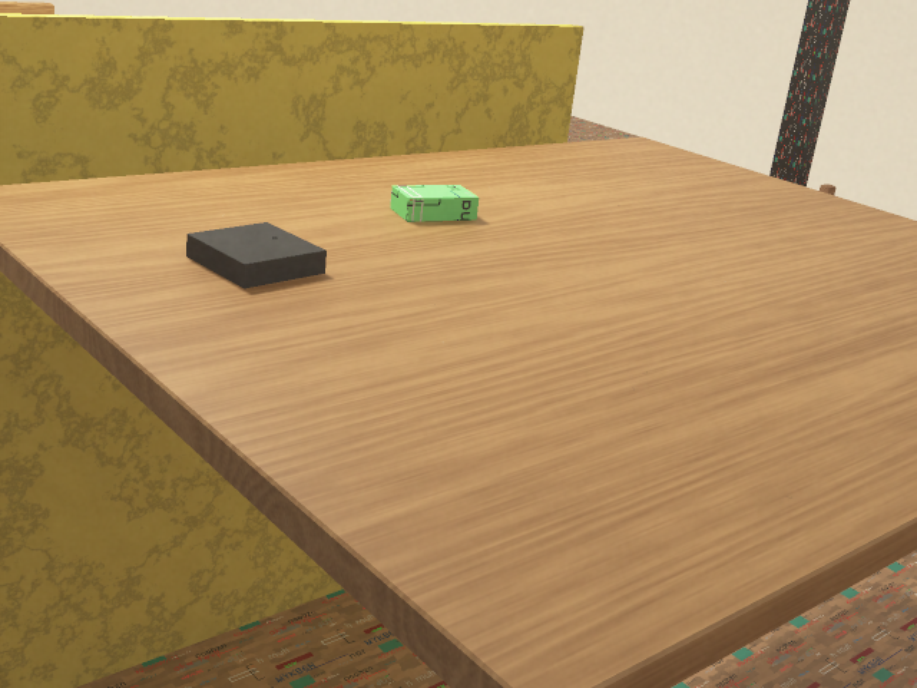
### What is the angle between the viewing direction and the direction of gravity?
around 68°

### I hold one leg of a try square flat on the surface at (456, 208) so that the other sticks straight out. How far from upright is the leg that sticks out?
around 90°

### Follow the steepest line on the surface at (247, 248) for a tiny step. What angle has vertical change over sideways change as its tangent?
around 0°

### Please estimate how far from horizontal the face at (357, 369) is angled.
around 0°

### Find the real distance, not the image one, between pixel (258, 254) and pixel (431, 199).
around 285 mm

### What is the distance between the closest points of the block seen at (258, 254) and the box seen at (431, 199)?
around 186 mm

